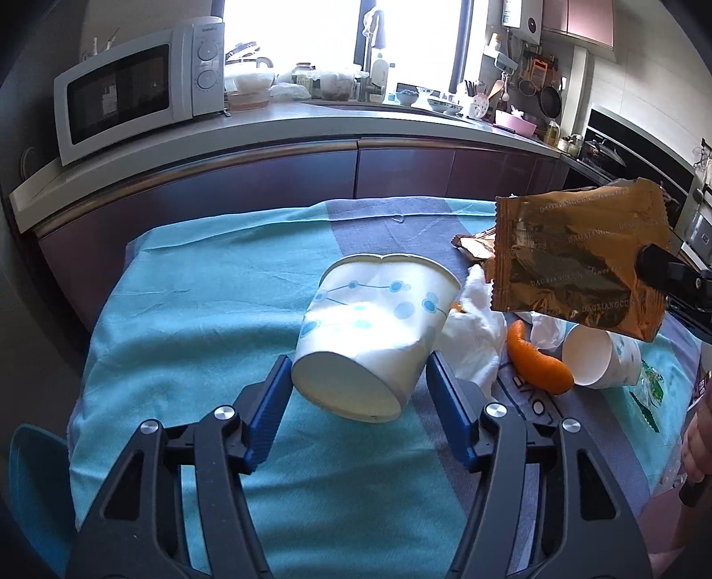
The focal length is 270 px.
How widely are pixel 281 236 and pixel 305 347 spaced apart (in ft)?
0.61

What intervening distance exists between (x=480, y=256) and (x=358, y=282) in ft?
0.52

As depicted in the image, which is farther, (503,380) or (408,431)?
(503,380)

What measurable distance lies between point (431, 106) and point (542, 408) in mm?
1319

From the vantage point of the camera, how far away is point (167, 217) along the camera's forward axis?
15.78 inches

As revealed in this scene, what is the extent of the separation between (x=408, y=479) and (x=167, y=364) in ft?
0.54

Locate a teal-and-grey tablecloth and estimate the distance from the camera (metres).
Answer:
[200, 312], 0.183 metres

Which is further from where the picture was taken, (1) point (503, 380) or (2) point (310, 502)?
(1) point (503, 380)

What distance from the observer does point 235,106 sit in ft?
1.94

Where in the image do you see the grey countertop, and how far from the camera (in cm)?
(312, 120), 45.1 cm

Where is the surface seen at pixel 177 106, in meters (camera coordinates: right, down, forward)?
(-0.402, -0.400, 0.404)

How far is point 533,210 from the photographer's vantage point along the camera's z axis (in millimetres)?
118

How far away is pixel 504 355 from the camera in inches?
7.33

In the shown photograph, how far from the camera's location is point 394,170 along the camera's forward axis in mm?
634

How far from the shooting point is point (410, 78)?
1168mm

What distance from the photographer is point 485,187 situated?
2.947ft

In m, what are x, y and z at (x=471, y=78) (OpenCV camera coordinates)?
(0.695, -1.304, 1.230)

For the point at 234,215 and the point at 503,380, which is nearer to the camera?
the point at 503,380

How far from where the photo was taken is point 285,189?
0.52 metres

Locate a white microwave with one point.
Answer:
(134,89)
